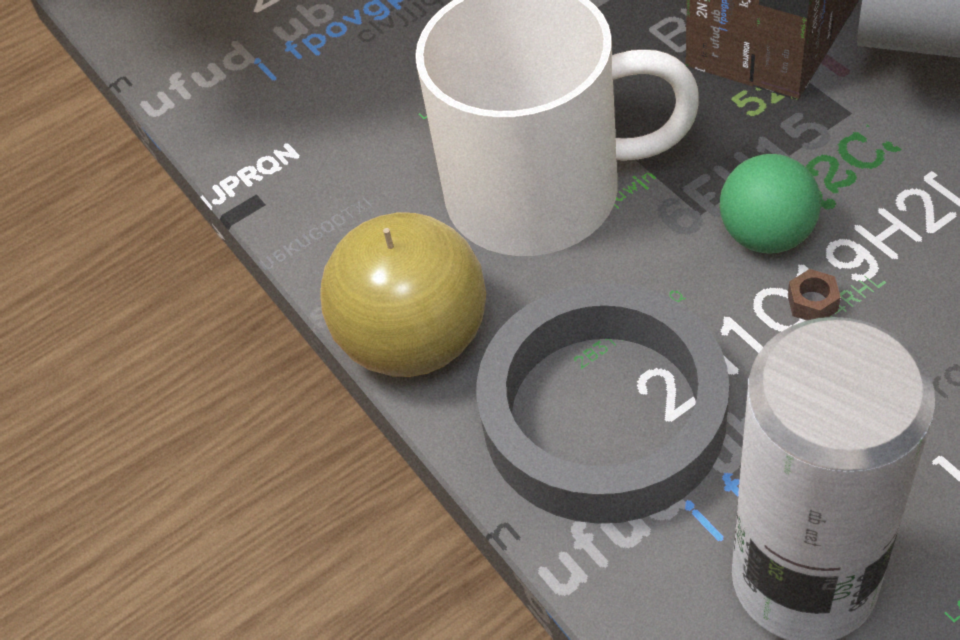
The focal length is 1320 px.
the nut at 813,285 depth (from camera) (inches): 22.2
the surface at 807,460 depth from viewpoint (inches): 14.8
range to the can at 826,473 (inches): 14.8
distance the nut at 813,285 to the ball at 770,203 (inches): 1.7
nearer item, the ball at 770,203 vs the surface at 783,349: surface at 783,349
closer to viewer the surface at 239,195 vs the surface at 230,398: surface at 239,195
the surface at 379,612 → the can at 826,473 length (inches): 46.7
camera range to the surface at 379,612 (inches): 59.3
